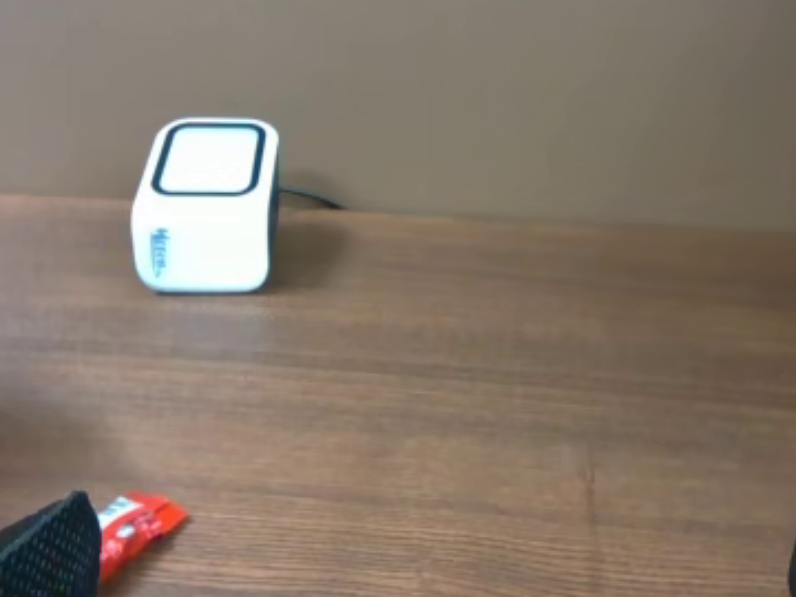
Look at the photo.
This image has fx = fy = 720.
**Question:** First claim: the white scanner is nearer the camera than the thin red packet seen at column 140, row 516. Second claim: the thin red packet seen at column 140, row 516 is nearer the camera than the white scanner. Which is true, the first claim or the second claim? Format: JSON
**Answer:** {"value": "the second claim"}

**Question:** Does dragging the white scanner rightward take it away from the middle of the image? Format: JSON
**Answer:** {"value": "no"}

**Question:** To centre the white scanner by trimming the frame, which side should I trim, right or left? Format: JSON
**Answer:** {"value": "right"}

